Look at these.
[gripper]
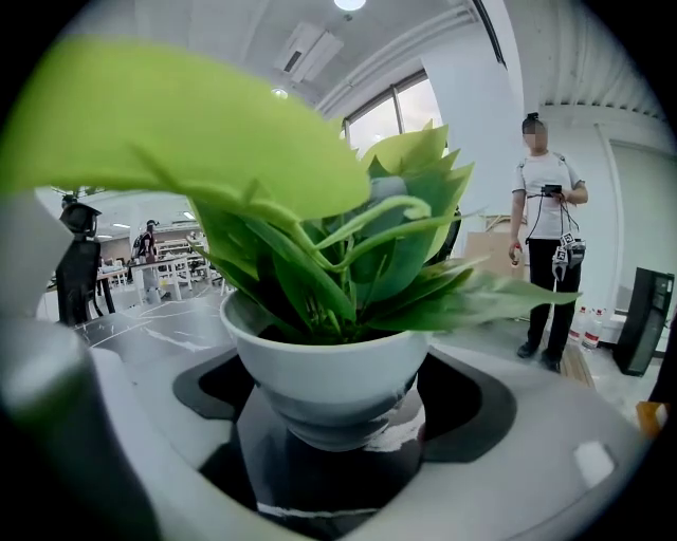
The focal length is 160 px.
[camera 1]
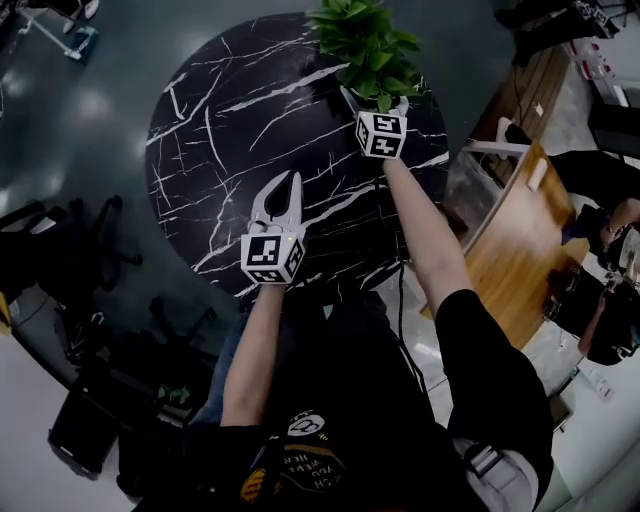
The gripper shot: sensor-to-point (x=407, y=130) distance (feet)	8.2
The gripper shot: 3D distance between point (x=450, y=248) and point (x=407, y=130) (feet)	9.8
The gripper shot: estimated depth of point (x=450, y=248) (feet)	3.8
